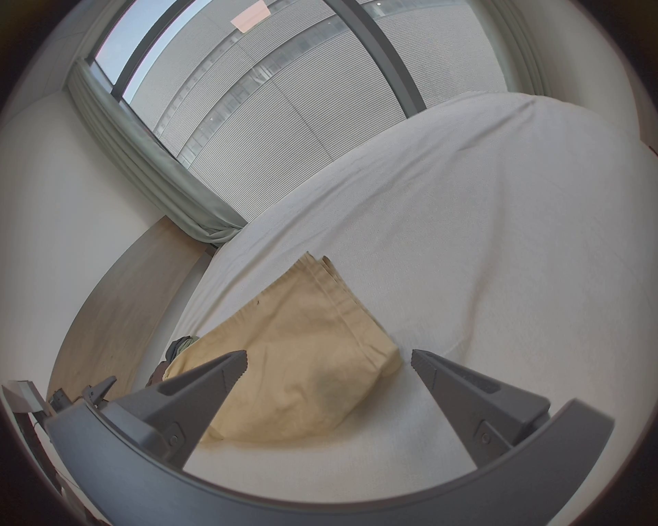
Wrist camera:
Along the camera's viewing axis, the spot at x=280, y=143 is 92 centimeters out.
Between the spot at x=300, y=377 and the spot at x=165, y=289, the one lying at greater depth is the spot at x=165, y=289.
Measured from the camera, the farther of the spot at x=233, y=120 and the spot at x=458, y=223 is the spot at x=233, y=120.
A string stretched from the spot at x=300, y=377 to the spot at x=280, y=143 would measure 115 centimeters.
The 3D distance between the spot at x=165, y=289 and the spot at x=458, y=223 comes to 127 centimeters.
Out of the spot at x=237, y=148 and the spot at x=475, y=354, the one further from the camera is the spot at x=237, y=148.
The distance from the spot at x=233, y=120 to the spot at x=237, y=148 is 18 centimeters.
